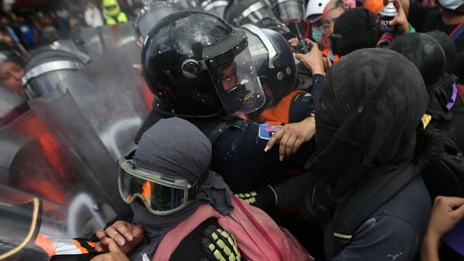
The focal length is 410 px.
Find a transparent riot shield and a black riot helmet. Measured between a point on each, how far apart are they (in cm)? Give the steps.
Transparent riot shield: at (103, 103), depth ~ 131.9 cm
Black riot helmet: at (200, 67), depth ~ 94.4 cm
Offset across the image ~ 38.4 cm
Depth offset = 131.9 - 94.4 = 37.5 cm
Distance = sqrt(offset across the image**2 + depth offset**2) = sqrt(38.4**2 + 37.5**2) = 53.7 cm
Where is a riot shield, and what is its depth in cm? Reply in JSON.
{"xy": [44, 171], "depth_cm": 105.6}
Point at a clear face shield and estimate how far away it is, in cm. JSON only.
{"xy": [236, 80], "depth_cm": 100.7}
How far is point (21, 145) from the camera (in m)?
1.002
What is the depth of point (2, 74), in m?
1.669
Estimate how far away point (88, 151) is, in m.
1.165
